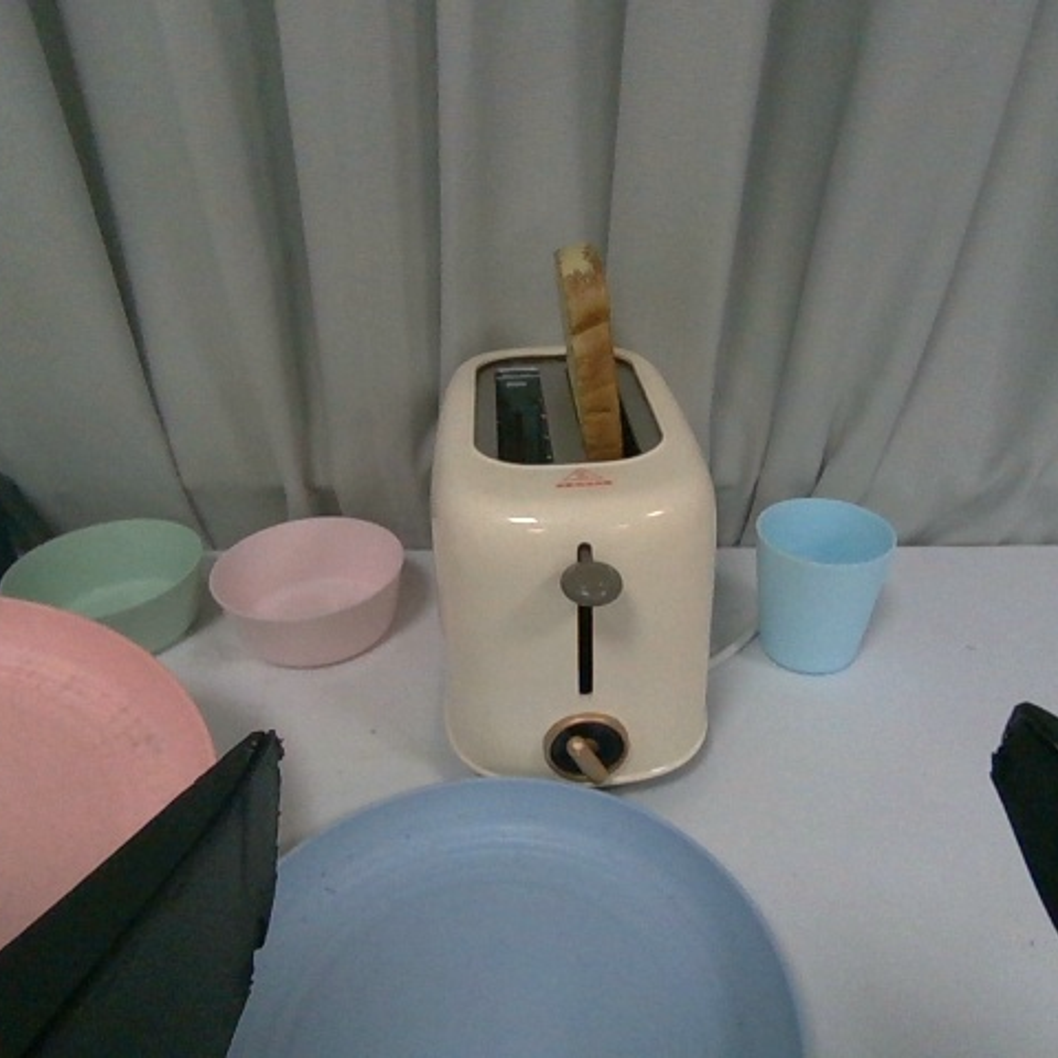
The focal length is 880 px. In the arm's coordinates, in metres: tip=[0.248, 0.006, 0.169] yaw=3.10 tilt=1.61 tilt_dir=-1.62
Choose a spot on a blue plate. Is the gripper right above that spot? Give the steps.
Blue plate: at (512, 929)
Spot straight below the gripper: below the picture
Offset right in the picture ≈ -0.023 m
Offset up in the picture ≈ 0.167 m
Picture right, in the arm's axes = (cos(yaw), sin(yaw)) = (cos(3.10), sin(3.10)) = (-0.999, 0.042)
Picture up, in the arm's axes = (-sin(yaw), cos(yaw)) = (-0.042, -0.999)
Move = offset right × picture right + offset up × picture up = -0.023 × (-0.999, 0.042) + 0.167 × (-0.042, -0.999) = (0.016, -0.168) m
Goal = tip + move = (0.248, 0.006) + (0.016, -0.168) = (0.264, -0.162) m
Distance to move = √(0.016² + (-0.168)²) = 0.169 m
Lined up (within 0.02 m)? 0.169 ≥ 0.02, so no
